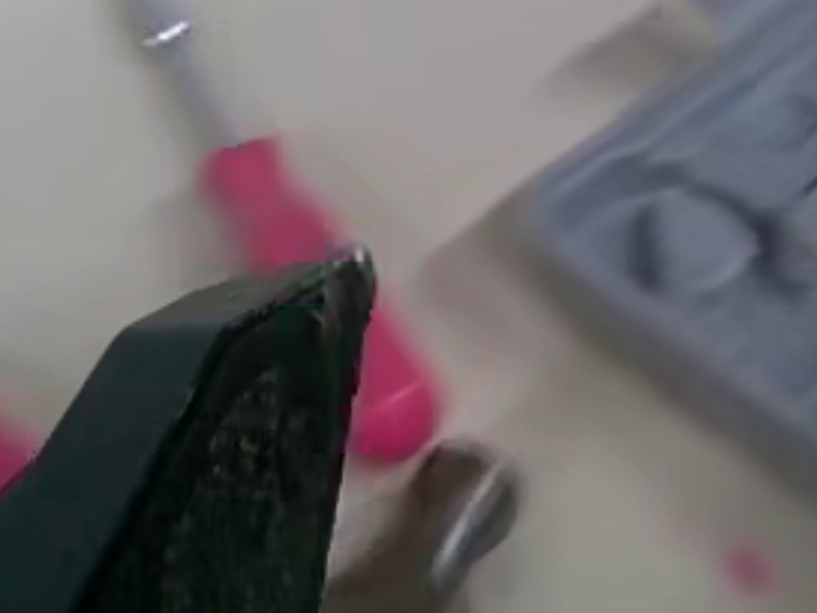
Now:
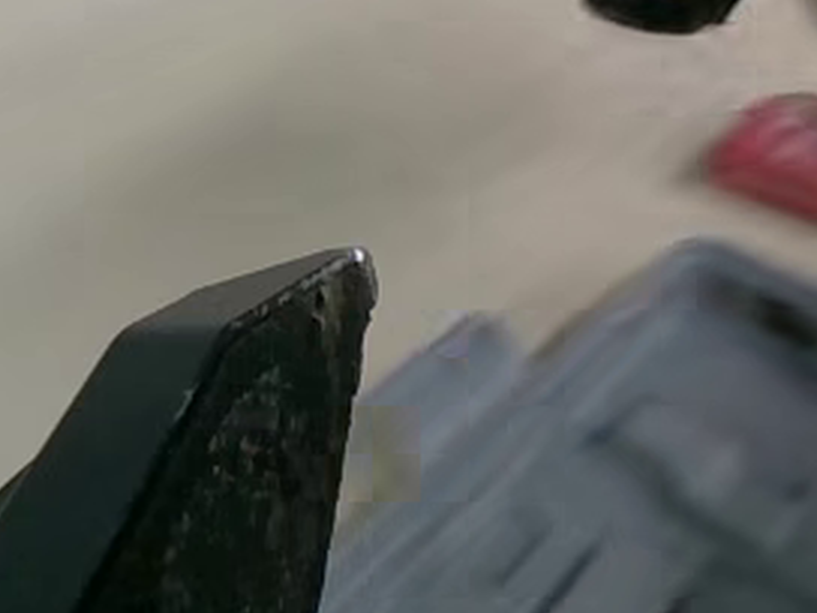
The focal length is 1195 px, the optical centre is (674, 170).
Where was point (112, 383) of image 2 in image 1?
on the gripper
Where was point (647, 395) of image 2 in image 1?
out of view
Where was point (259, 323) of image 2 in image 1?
on the gripper
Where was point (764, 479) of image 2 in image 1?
out of view
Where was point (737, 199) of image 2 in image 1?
out of view
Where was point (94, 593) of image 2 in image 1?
on the gripper
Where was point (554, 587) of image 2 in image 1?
out of view
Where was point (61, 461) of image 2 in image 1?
on the gripper
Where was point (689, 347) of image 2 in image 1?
out of view
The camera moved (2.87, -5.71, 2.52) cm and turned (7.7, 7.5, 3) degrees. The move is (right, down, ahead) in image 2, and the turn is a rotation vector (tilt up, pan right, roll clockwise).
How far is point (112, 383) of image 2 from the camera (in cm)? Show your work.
Same point in image 1: it moves with the camera, so can't triangulate
Depth ≈ 6.9 cm
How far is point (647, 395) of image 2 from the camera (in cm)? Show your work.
Same point in image 1: out of view, so can't triangulate
Depth ≈ 30.6 cm
